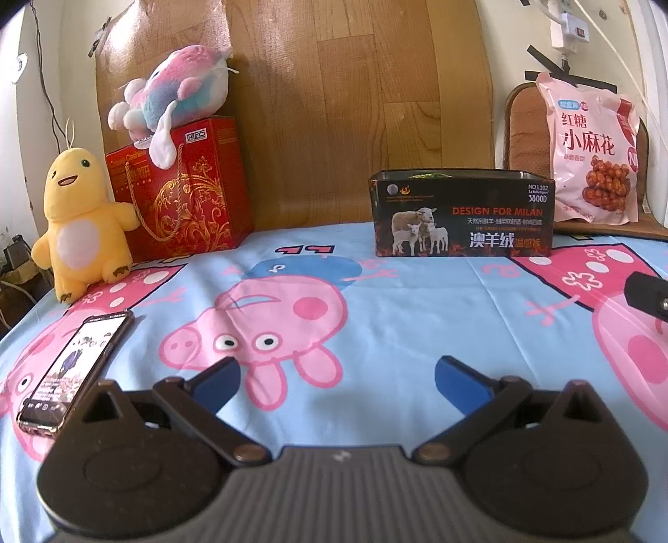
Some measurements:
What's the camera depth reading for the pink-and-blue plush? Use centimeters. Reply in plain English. Its depth is about 29.7 centimetres.
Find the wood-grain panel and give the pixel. (334, 105)
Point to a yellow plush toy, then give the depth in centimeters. (83, 228), 31.1 centimetres
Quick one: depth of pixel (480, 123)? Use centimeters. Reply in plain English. Estimated at 40.2 centimetres.
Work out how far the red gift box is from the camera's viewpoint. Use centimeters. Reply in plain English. Close to 38.1 centimetres.
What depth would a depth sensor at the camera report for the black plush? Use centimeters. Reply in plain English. I can't see the black plush here.
